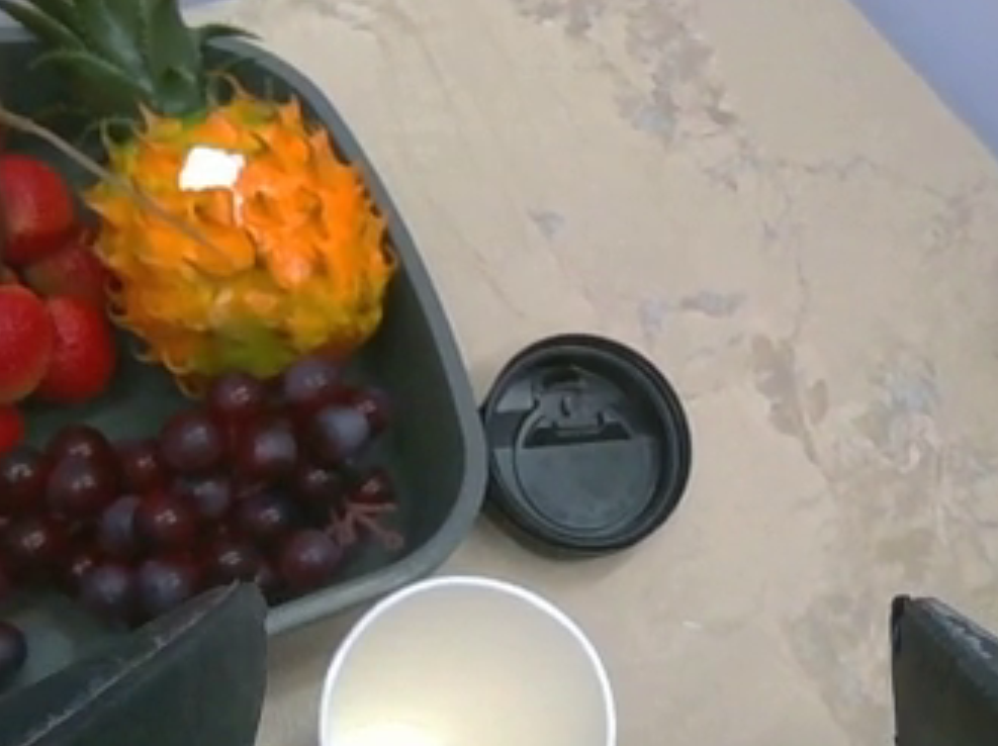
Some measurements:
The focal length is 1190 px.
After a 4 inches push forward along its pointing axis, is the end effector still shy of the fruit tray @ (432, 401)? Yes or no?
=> yes
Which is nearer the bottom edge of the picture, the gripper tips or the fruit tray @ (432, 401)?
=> the gripper tips
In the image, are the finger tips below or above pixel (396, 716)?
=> above
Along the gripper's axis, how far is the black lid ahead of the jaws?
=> 10.0 inches
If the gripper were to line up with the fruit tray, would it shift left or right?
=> left
